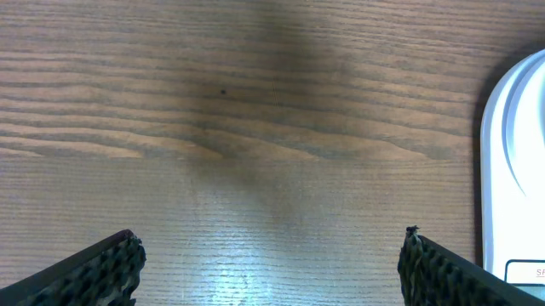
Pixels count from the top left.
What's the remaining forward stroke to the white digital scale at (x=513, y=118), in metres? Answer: 0.114 m
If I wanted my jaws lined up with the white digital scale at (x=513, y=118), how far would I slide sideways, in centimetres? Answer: 16.9 cm right
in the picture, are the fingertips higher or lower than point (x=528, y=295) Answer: higher
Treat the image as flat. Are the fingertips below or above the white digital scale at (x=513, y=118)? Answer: below
